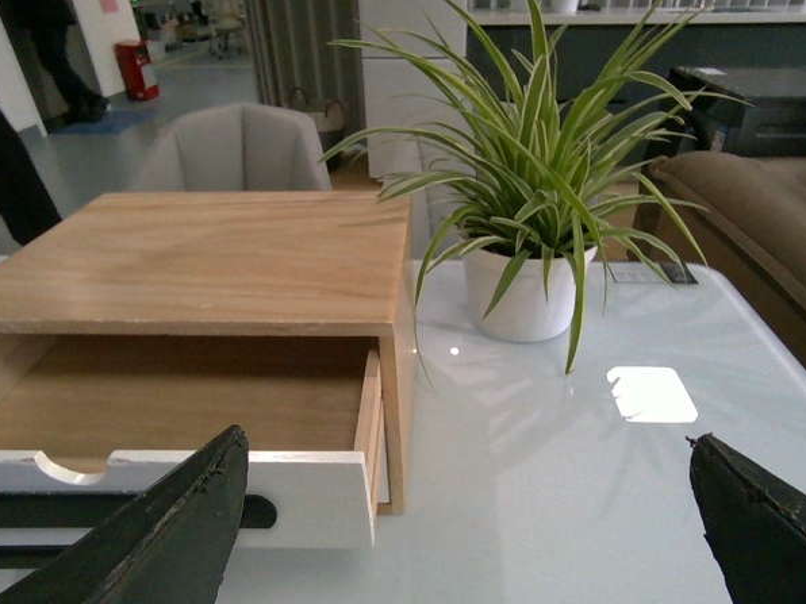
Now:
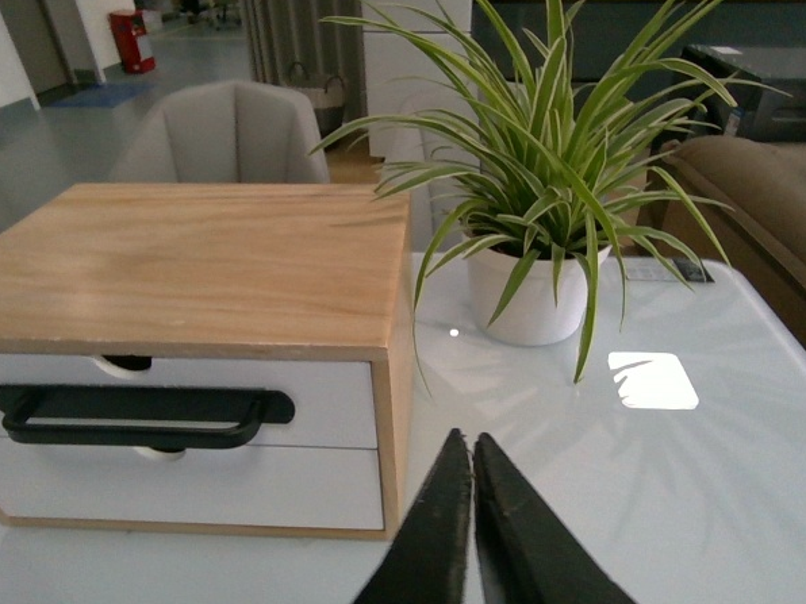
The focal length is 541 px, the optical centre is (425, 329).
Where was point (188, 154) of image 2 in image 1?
[197, 173]
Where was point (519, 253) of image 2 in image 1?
[511, 252]
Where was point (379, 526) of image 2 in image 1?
[385, 499]
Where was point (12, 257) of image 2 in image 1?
[52, 255]
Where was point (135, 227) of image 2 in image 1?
[161, 229]
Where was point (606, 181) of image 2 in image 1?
[591, 188]
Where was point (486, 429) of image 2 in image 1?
[484, 415]
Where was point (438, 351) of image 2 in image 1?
[438, 348]
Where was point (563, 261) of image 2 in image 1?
[552, 260]
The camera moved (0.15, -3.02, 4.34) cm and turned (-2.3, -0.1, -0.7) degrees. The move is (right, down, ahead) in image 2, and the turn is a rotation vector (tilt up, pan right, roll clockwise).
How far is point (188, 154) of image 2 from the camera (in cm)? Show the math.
Same point in image 1: (197, 173)
Lens distortion: small
Corrected for the turn = (197, 173) rotated by (2.3, 0.1, 0.7) degrees = (197, 146)
Shift in x = 197 - 188 = 9 px, too small to triangulate
Estimated depth: about 117.7 cm
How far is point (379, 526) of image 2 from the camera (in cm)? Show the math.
Same point in image 1: (385, 499)
Lens distortion: small
Corrected for the turn = (385, 499) rotated by (2.3, 0.1, 0.7) degrees = (384, 475)
Shift in y = 475 - 526 = -51 px
Pixels from centre = 475 - 329 = 146 px
Depth = (focal length * move down - pixels from centre * move ahead) / shift = (541 * (-3.02) - 146 * 4.34) / (-51) = (-1633.82 - 633.64) / (-51) = -2267.46 / (-51) = 44.5 cm
